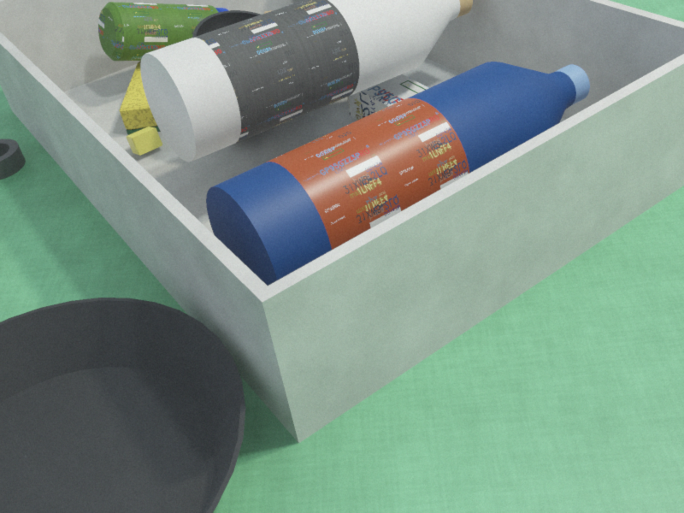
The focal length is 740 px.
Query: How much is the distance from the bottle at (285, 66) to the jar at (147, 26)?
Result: ~28.3 cm.
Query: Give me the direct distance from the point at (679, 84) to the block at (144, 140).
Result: ~47.3 cm.
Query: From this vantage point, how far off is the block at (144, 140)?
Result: ~72.1 cm.
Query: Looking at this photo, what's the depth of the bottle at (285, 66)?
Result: ~57.6 cm.
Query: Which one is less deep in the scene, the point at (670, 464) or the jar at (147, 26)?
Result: The point at (670, 464).
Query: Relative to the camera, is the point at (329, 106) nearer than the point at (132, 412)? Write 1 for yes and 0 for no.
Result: 0
